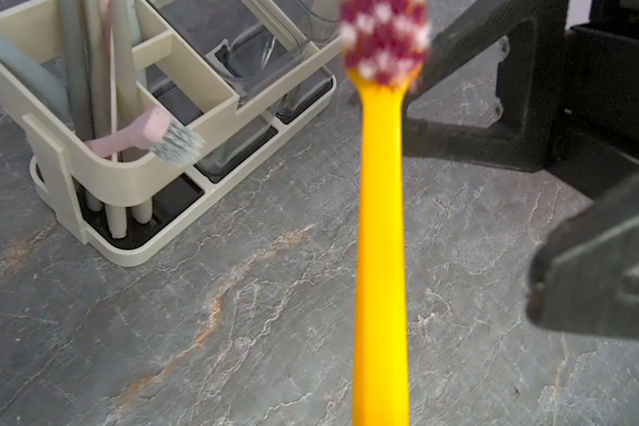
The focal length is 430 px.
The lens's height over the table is 29 cm.
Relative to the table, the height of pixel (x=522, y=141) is 20 cm.
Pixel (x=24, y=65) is 11 cm above the table.
